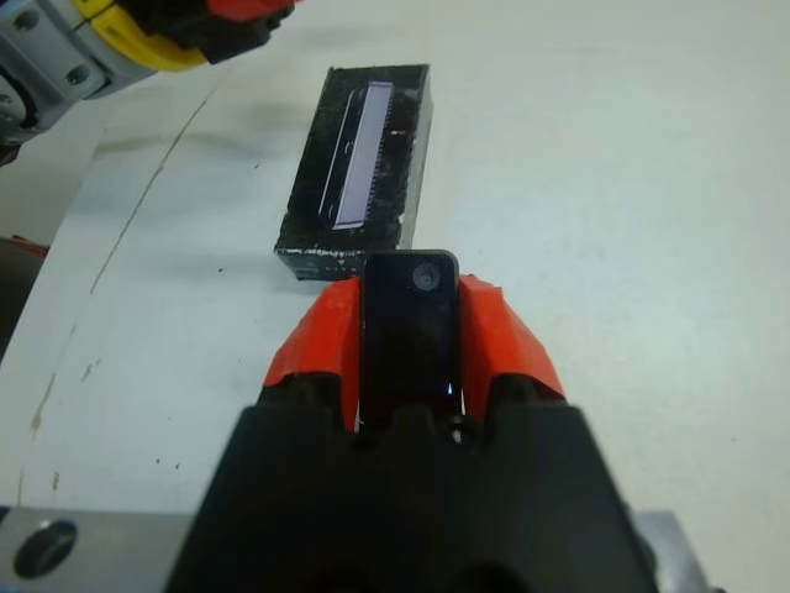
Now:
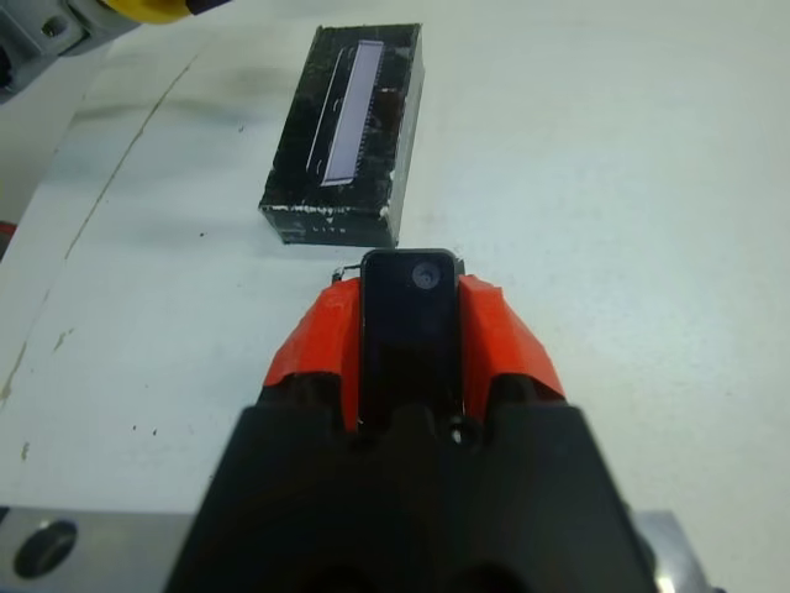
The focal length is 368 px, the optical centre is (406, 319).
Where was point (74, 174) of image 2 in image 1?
[98, 208]
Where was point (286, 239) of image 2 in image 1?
[300, 275]
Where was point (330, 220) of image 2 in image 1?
[341, 262]
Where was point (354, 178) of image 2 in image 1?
[365, 221]
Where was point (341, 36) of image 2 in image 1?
[352, 77]
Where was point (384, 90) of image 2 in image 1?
[393, 133]
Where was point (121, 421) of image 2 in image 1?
[144, 453]
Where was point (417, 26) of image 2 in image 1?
[426, 67]
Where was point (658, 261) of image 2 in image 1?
[662, 302]
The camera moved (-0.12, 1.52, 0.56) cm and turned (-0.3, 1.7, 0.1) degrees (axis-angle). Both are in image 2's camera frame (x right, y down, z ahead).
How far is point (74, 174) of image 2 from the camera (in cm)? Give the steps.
Match in image 1: (98, 208)
Lens distortion: small
With the camera's turn undone = (98, 208) rotated by (0.3, -1.7, -0.1) degrees = (78, 204)
Parallax in y = 204 - 174 = 30 px
Pixels from centre = 204 - 319 = -115 px
Depth = (focal length * move down - pixels from centre * move ahead) / parallax = (368 * 1.52 - (-115) * 0.56) / 30 = (559.36 - (-64.4)) / 30 = 623.76 / 30 = 20.8 cm
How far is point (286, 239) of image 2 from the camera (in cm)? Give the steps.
Match in image 1: (300, 275)
Lens distortion: small
With the camera's turn undone = (300, 275) rotated by (0.3, -1.7, -0.1) degrees = (288, 273)
Parallax in y = 273 - 239 = 34 px
Pixels from centre = 273 - 319 = -46 px
Depth = (focal length * move down - pixels from centre * move ahead) / parallax = (368 * 1.52 - (-46) * 0.56) / 34 = (559.36 - (-25.76)) / 34 = 585.12 / 34 = 17.2 cm
